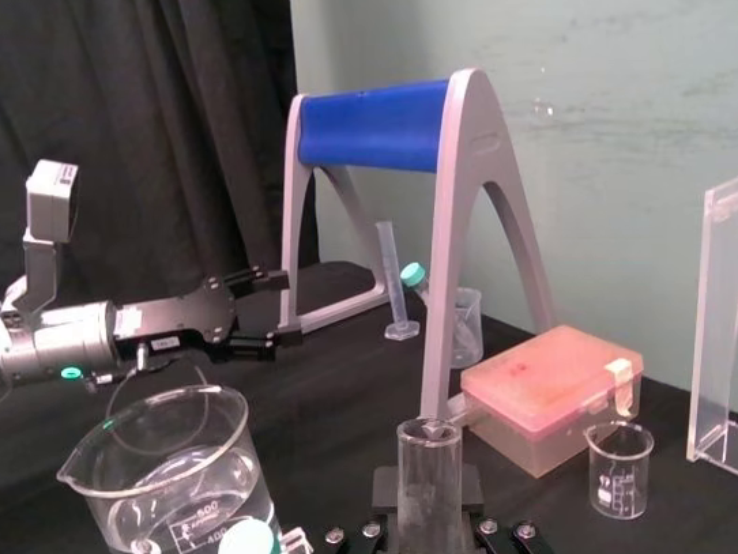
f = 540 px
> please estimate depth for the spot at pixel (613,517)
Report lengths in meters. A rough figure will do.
The camera is separated from the spot at pixel (613,517) by 0.33 meters.
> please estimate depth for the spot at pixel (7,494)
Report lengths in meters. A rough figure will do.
The camera is separated from the spot at pixel (7,494) by 0.47 meters.
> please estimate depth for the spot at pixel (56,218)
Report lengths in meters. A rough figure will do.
The camera is separated from the spot at pixel (56,218) by 0.36 meters.
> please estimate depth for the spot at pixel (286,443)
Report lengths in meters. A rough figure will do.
The camera is separated from the spot at pixel (286,443) by 0.47 meters.
